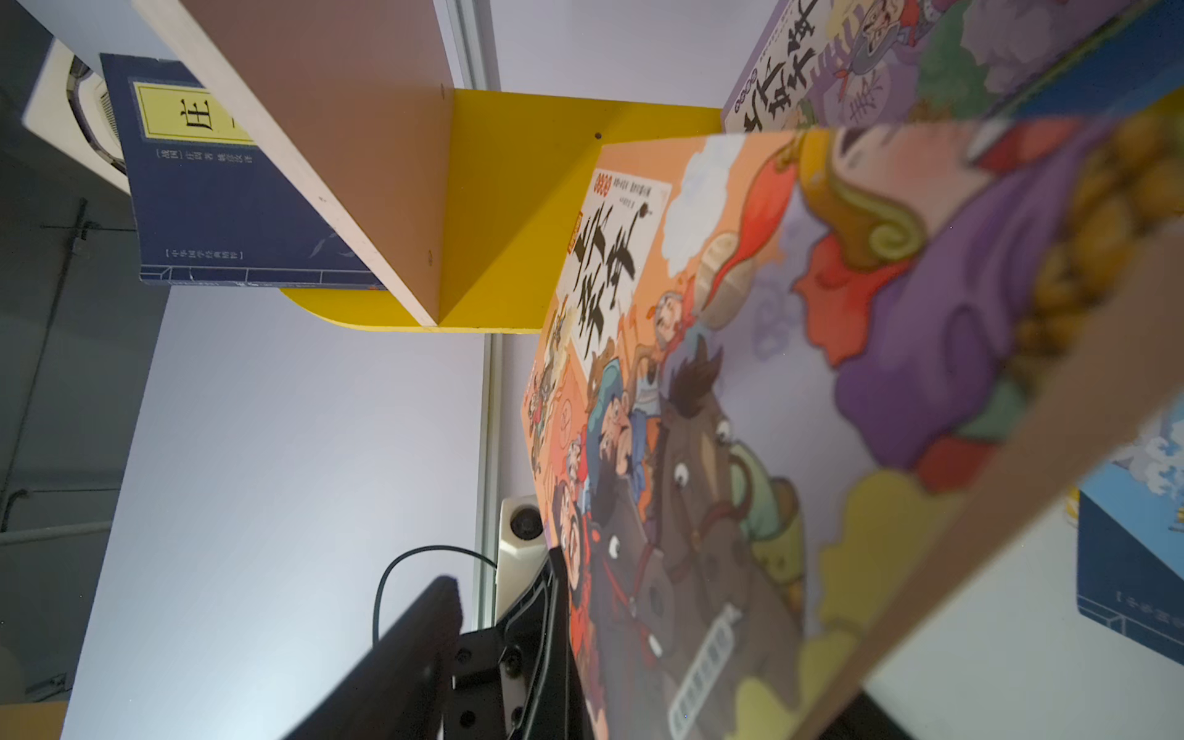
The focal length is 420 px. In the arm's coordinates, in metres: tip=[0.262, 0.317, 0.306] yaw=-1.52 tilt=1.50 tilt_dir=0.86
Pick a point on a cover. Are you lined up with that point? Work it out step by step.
Cover: at (824, 301)
Going straight down, the gripper lands at: (635, 599)
Gap right in the image ≈ 0.057 m
Gap up in the image ≈ 0.044 m
Image right, in the arm's axes = (cos(yaw), sin(yaw)) = (cos(-1.52), sin(-1.52)) = (0.051, -0.999)
Image up, in the arm's axes = (-sin(yaw), cos(yaw)) = (0.999, 0.051)
Move = gap right * image right + gap up * image up = 0.057 * (0.051, -0.999) + 0.044 * (0.999, 0.051) = (0.047, -0.055) m
Target = tip + move = (0.262, 0.317) + (0.047, -0.055) = (0.309, 0.262) m
Length of the move = sqrt(0.047^2 + (-0.055)^2) = 0.072 m
Lined up (within 0.02 m)? 0.072 >= 0.02, so no
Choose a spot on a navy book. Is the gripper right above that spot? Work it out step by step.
Navy book: at (228, 227)
Going straight down, the gripper lands at: (635, 599)
Gap right in the image ≈ -0.165 m
Gap up in the image ≈ 0.185 m
Image right, in the arm's axes = (cos(yaw), sin(yaw)) = (cos(-1.52), sin(-1.52)) = (0.051, -0.999)
Image up, in the arm's axes = (-sin(yaw), cos(yaw)) = (0.999, 0.051)
Move = gap right * image right + gap up * image up = -0.165 * (0.051, -0.999) + 0.185 * (0.999, 0.051) = (0.176, 0.174) m
Target = tip + move = (0.262, 0.317) + (0.176, 0.174) = (0.438, 0.491) m
Length of the move = sqrt(0.176^2 + 0.174^2) = 0.247 m
Lined up (within 0.02 m)? 0.247 >= 0.02, so no
